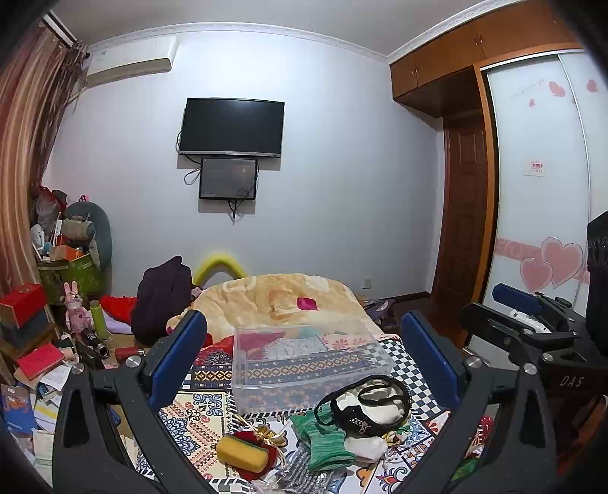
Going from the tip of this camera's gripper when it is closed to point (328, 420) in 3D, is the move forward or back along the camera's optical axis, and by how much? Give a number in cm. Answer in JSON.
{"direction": "forward", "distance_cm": 11.7}

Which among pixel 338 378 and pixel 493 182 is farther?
pixel 493 182

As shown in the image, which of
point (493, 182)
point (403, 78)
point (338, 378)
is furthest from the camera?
point (403, 78)

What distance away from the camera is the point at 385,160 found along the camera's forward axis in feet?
6.365

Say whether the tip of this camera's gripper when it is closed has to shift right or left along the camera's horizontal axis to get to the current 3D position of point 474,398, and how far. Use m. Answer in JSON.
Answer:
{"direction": "right", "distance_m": 0.054}

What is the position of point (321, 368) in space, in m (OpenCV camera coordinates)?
(0.034, 0.245, 0.418)

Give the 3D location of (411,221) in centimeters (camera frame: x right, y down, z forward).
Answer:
(106.6, -23.5, 215.8)

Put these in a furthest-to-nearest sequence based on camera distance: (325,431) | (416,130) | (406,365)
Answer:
(416,130) → (406,365) → (325,431)

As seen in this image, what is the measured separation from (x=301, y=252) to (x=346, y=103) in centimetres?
133.8

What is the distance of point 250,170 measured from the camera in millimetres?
1540

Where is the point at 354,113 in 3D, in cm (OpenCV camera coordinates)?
(43.4, -114.7, 176.5)

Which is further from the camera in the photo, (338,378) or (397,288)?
(397,288)

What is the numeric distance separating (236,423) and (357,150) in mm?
1977

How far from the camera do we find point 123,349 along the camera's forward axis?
2.076 feet

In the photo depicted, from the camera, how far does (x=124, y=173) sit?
1.301 m

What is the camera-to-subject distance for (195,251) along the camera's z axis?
1.596 metres

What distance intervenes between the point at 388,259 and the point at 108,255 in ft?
7.885

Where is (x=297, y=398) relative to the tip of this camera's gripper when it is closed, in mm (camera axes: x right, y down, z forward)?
(-11, 198, 169)

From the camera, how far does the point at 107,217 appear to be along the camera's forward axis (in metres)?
1.281

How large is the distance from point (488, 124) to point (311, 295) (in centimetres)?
147.6

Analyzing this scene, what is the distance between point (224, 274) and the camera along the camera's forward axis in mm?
1680

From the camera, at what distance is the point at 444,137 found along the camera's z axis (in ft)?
6.664

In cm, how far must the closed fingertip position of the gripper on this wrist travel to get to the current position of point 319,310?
82.3

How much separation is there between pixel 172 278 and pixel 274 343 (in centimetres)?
71.9

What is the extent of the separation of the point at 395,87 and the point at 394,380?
242.0 centimetres

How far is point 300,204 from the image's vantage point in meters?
1.779

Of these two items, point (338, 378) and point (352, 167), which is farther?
point (352, 167)
